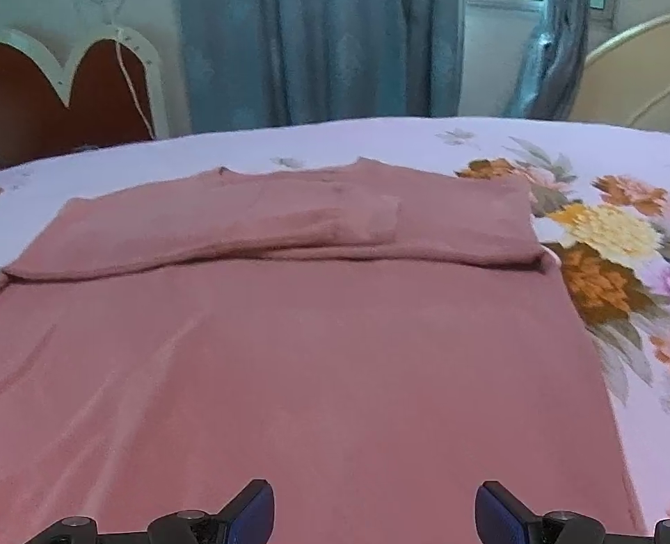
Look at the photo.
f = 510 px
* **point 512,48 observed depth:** 142cm
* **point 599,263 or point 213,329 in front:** point 213,329
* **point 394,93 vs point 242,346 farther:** point 394,93
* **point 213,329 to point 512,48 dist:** 145cm
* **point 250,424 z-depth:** 25cm
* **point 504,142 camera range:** 64cm
